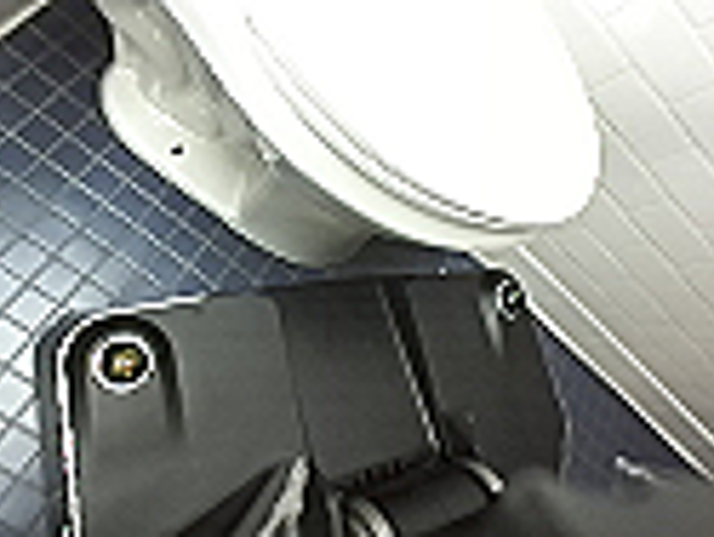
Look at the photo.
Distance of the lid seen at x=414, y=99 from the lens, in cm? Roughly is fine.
About 52 centimeters.
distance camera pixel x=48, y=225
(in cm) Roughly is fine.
74 centimeters, roughly.
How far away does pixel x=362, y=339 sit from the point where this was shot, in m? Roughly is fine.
Depth: 0.68 meters.
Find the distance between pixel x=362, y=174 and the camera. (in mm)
Close to 501 millimeters.
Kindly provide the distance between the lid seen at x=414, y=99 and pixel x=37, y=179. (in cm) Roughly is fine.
Somewhere around 57 centimeters.
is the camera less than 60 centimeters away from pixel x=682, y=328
Nope.
